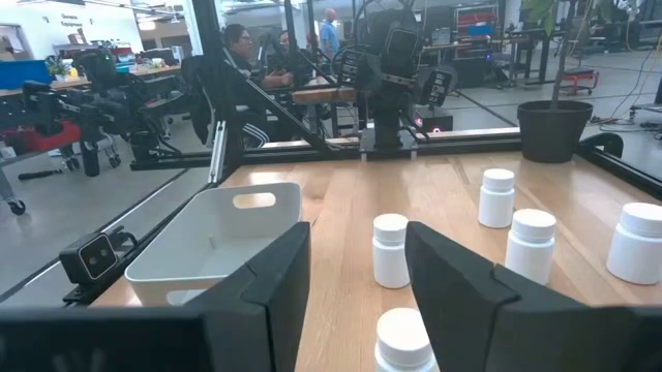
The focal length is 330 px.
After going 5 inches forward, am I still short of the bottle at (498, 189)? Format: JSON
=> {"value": true}
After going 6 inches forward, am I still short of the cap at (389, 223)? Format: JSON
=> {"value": true}
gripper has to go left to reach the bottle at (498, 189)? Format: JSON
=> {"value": false}
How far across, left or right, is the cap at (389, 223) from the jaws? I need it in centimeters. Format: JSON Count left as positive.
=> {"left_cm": -4.9}
